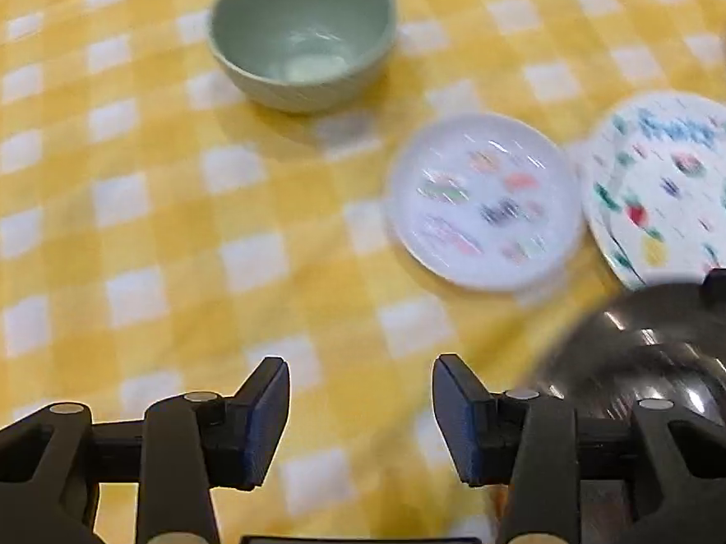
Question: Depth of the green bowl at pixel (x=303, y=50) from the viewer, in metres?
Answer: I'd say 0.350 metres.

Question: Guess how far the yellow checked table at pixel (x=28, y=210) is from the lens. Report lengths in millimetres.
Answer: Roughly 320 millimetres from the viewpoint.

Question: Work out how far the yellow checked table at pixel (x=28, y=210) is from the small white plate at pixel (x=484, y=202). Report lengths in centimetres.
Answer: approx 25.7 centimetres

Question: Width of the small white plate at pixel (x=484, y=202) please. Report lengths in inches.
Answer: 4.0 inches or so.

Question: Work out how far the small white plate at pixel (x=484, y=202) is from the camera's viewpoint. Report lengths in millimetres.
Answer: Roughly 315 millimetres from the viewpoint.

